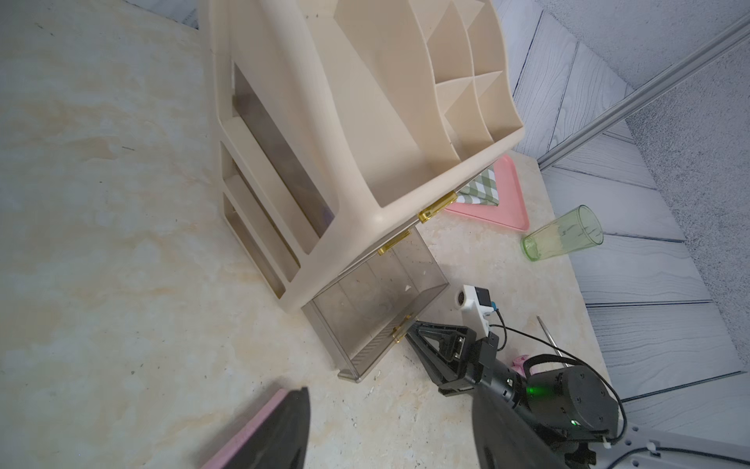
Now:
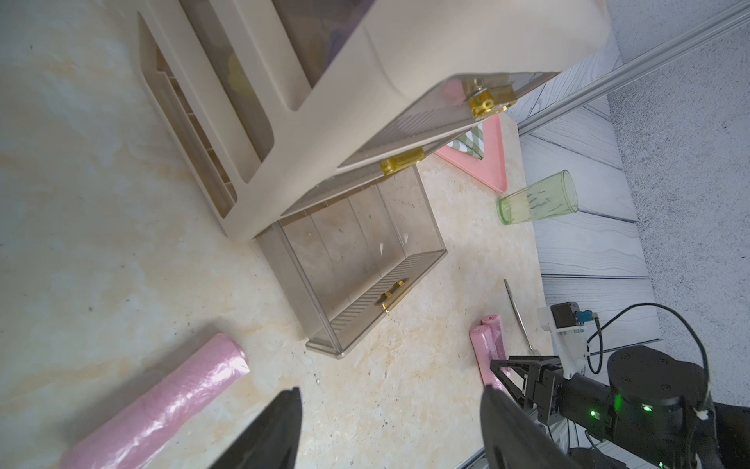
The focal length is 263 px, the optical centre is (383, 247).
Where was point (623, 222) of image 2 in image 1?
[669, 242]
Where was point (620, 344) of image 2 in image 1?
[692, 379]
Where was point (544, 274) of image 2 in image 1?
[590, 305]
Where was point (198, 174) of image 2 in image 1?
[263, 276]
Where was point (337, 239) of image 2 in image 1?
[364, 304]
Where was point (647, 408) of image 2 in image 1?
moved
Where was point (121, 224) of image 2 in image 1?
[221, 317]
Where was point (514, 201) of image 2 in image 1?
[540, 237]
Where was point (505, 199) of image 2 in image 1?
[529, 236]
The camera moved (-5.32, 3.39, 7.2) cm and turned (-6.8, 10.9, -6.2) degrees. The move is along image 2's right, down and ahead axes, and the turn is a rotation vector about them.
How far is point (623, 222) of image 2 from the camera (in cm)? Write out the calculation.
Same point in image 1: (669, 242)
Lens distortion: small
With the camera's turn undone = (669, 242) rotated by (6.8, -10.9, 6.2) degrees = (579, 238)
Shift in x = 579 - 623 = -44 px
Pixels from centre = 579 - 383 = 196 px
Depth = (focal length * move right - pixels from centre * move ahead) / shift = (263 * (-5.32) - 196 * 7.2) / (-44) = (-1399.16 - 1411.2) / (-44) = -2810.36 / (-44) = 63.9 cm
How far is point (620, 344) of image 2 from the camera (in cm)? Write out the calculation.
Same point in image 1: (692, 379)
Lens distortion: small, but non-square pixels can throw off triangulation
Depth ~ 64.1 cm
